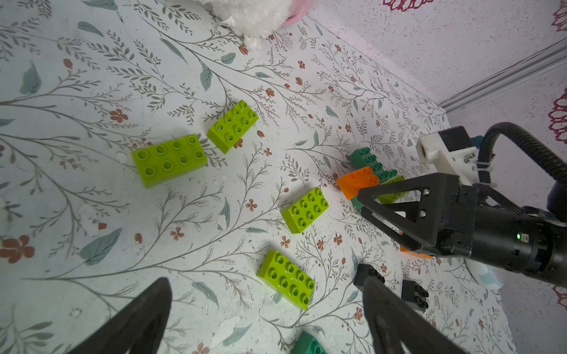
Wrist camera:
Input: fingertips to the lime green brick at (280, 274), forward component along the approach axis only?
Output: Approx. 8.5 centimeters
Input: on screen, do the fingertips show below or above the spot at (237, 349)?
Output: Above
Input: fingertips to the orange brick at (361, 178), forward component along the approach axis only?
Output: Approx. 19.8 centimeters
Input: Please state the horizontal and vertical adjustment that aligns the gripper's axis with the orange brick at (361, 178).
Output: Right: 13.7 centimeters; down: 5.0 centimeters
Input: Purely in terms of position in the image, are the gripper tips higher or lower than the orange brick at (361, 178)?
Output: Lower
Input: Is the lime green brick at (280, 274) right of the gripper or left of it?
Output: Right
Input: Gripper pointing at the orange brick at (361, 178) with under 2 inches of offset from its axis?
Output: No
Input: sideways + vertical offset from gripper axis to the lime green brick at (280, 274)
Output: Right: 1.2 centimeters; down: 10.1 centimeters
